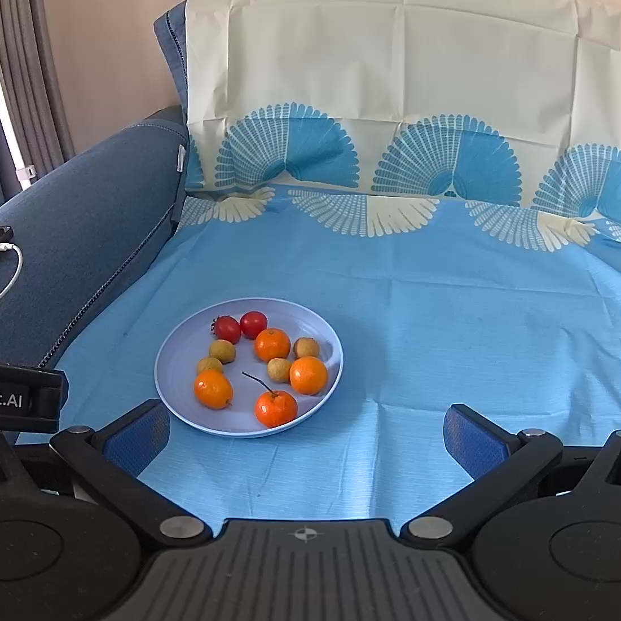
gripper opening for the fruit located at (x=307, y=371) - 3.6 cm
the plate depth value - 44.9 cm
